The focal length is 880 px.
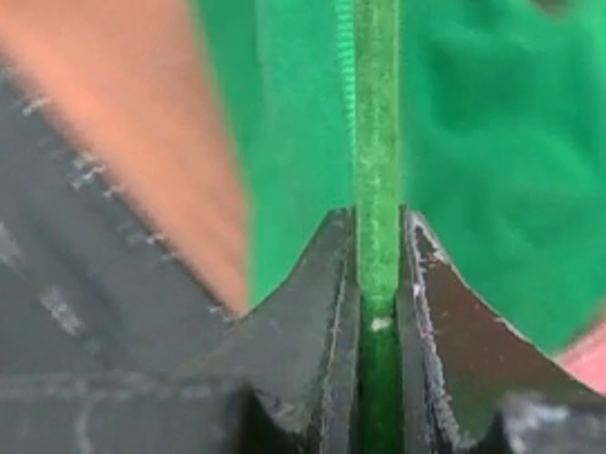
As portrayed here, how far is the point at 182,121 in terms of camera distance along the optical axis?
48.2 centimetres

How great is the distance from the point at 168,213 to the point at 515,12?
0.686ft

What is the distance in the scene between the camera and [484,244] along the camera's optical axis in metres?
0.446

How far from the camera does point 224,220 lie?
0.476 meters

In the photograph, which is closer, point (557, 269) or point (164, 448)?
point (164, 448)

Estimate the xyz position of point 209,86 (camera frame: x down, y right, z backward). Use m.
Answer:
(-0.077, -0.050, -0.480)

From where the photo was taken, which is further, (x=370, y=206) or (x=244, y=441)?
(x=370, y=206)

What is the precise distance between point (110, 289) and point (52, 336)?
3.7cm

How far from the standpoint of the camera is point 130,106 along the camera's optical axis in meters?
0.485

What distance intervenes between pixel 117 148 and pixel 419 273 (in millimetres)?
395

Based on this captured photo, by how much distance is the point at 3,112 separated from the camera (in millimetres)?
489

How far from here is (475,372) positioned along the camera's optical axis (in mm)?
79

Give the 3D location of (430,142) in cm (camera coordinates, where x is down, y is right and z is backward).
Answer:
(-4.3, 6.5, -44.5)

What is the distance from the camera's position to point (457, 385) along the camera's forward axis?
7.6cm

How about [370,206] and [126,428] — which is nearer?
[126,428]

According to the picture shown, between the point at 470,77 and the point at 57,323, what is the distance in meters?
0.247

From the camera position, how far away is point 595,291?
450mm

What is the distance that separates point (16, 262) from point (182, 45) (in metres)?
0.143

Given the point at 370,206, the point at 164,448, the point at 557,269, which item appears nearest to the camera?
the point at 164,448

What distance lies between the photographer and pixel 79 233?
0.480 metres

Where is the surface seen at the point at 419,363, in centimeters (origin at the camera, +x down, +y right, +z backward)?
(1.3, 1.1, -8.7)

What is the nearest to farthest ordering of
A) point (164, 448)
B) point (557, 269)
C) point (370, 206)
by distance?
point (164, 448)
point (370, 206)
point (557, 269)
